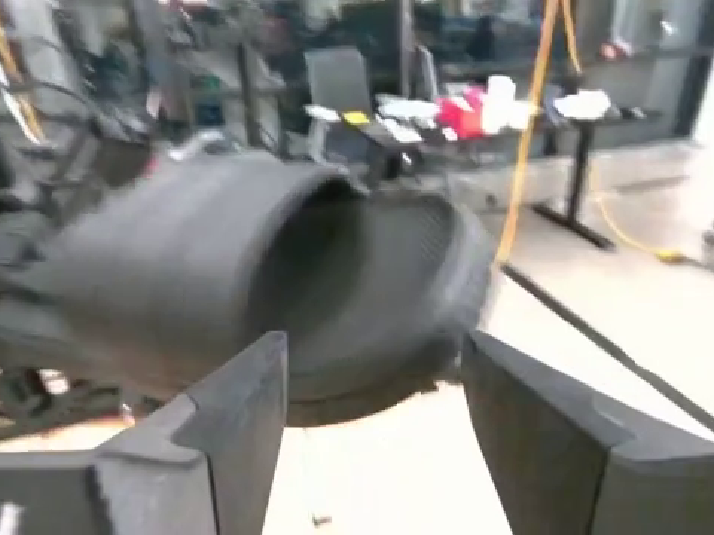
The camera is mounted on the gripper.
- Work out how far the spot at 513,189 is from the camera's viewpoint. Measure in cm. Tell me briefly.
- The spot at 513,189 has a depth from the camera of 358.3 cm.
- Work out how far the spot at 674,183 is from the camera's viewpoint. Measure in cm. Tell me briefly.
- The spot at 674,183 has a depth from the camera of 380.1 cm.
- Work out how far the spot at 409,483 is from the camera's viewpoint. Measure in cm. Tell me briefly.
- The spot at 409,483 has a depth from the camera of 59.3 cm.
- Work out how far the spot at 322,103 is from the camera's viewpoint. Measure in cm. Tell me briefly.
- The spot at 322,103 has a depth from the camera of 320.6 cm.
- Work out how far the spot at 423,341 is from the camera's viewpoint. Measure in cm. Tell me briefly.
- The spot at 423,341 has a depth from the camera of 14.4 cm.
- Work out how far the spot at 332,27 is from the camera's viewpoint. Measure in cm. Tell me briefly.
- The spot at 332,27 has a depth from the camera of 333.6 cm.
